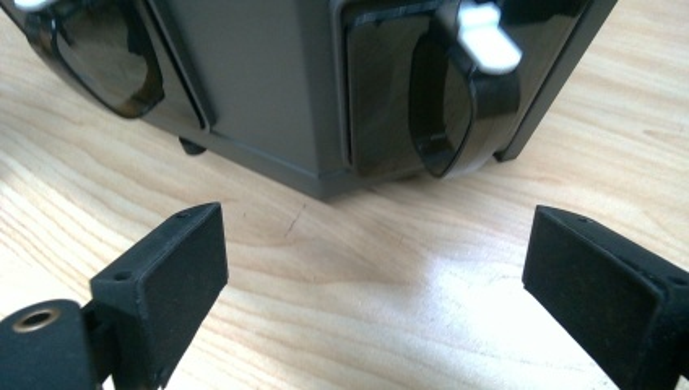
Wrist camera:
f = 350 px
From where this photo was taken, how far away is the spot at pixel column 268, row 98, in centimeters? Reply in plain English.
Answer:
Measured from the camera, the spot at pixel column 268, row 98 is 14.1 cm away.
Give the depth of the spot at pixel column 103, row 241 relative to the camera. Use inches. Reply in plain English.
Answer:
Relative to the camera, the spot at pixel column 103, row 241 sits at a depth of 7.7 in.
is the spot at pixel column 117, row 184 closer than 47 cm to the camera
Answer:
yep
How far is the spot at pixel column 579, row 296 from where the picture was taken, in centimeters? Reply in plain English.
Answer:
Measured from the camera, the spot at pixel column 579, row 296 is 7.6 cm away.
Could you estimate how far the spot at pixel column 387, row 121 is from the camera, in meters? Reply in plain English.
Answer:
The spot at pixel column 387, row 121 has a depth from the camera of 0.141 m.
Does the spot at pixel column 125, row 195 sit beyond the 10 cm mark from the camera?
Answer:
yep
